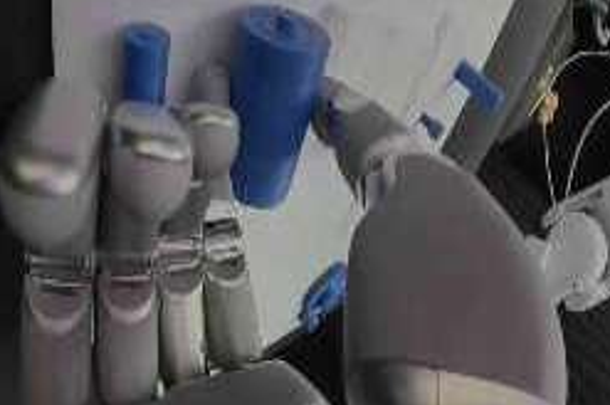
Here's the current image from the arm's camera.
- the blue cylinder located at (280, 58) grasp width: 0.028 metres
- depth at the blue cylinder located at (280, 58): 0.099 metres
